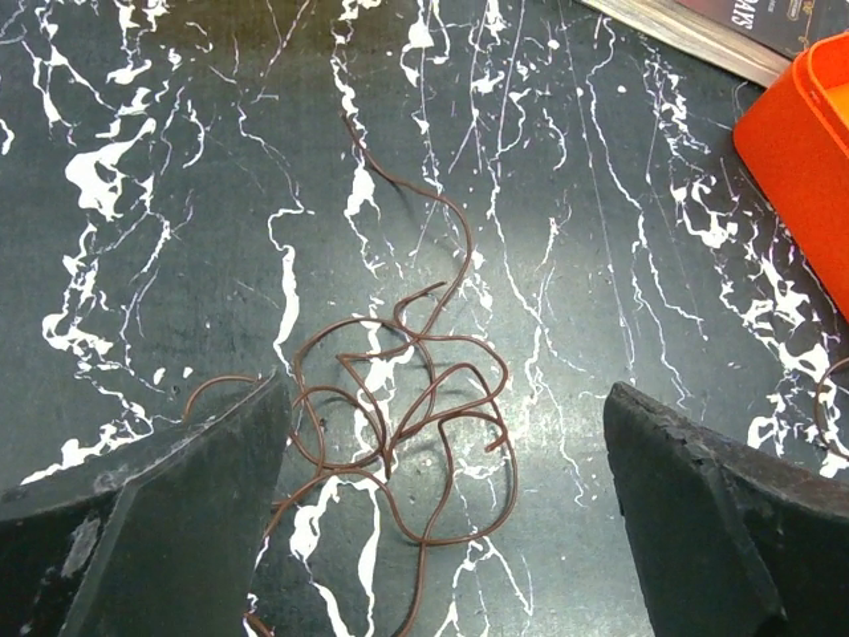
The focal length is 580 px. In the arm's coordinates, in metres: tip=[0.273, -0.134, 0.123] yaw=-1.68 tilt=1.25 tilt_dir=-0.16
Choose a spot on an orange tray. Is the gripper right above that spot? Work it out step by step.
Orange tray: at (835, 140)
Going straight down, the gripper lands at: (407, 454)
Error right in the image ≈ 0.198 m
Error up in the image ≈ 0.145 m
Image right, in the arm's axes = (cos(yaw), sin(yaw)) = (cos(-1.68), sin(-1.68)) = (-0.109, -0.994)
Image up, in the arm's axes = (-sin(yaw), cos(yaw)) = (0.994, -0.109)
Move = error right × image right + error up × image up = 0.198 × (-0.109, -0.994) + 0.145 × (0.994, -0.109) = (0.123, -0.213) m
New position = tip + move = (0.273, -0.134) + (0.123, -0.213) = (0.396, -0.347) m
Distance to move = √(0.123² + (-0.213)²) = 0.246 m
Lined up (within 0.02 m)? 0.246 ≥ 0.02, so no
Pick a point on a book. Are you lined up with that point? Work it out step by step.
Book: at (744, 33)
Going straight down, the gripper lands at: (407, 454)
Error right in the image ≈ 0.192 m
Error up in the image ≈ 0.248 m
Image right, in the arm's axes = (cos(yaw), sin(yaw)) = (cos(-1.68), sin(-1.68)) = (-0.109, -0.994)
Image up, in the arm's axes = (-sin(yaw), cos(yaw)) = (0.994, -0.109)
Move = error right × image right + error up × image up = 0.192 × (-0.109, -0.994) + 0.248 × (0.994, -0.109) = (0.226, -0.218) m
New position = tip + move = (0.273, -0.134) + (0.226, -0.218) = (0.499, -0.352) m
Distance to move = √(0.226² + (-0.218)²) = 0.314 m
Lined up (within 0.02 m)? 0.314 ≥ 0.02, so no
